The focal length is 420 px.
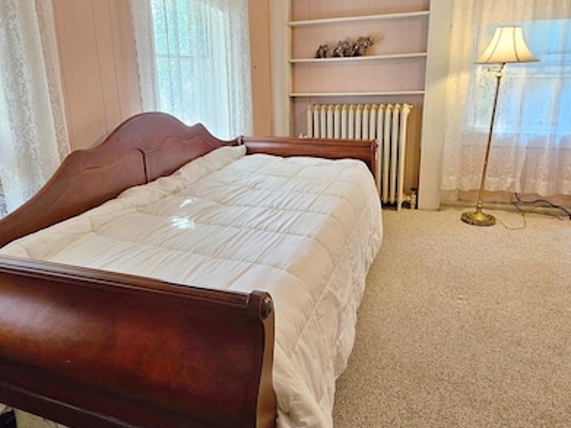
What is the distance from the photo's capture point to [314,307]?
1.25 metres

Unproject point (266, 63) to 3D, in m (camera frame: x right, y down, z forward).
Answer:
(-0.18, -1.39, 3.78)

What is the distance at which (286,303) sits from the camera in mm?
1122

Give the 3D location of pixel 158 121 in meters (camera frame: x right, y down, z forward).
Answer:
(-0.68, -0.49, 2.18)

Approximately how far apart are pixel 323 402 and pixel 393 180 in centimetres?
289

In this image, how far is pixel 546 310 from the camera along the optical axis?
2230 mm

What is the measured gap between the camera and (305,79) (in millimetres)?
4073

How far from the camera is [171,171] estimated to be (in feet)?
7.58

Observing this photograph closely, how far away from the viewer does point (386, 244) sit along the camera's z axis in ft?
10.1

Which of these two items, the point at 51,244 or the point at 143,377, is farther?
the point at 51,244

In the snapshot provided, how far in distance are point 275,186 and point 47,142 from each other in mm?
1115

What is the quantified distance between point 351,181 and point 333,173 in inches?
7.0

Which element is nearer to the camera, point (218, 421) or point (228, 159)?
point (218, 421)

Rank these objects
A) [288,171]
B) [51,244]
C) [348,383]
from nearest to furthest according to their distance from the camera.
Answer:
[51,244]
[348,383]
[288,171]

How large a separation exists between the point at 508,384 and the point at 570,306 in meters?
0.83

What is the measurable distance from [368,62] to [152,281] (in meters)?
3.51

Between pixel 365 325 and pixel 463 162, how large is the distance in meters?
2.23

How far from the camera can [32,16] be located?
140 centimetres

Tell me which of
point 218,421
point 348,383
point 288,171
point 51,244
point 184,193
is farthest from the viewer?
point 288,171

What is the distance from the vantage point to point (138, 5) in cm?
197

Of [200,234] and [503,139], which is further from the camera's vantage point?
[503,139]

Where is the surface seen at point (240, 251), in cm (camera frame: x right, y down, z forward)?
(-15, 12, 140)

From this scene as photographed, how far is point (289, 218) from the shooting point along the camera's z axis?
1.75 meters
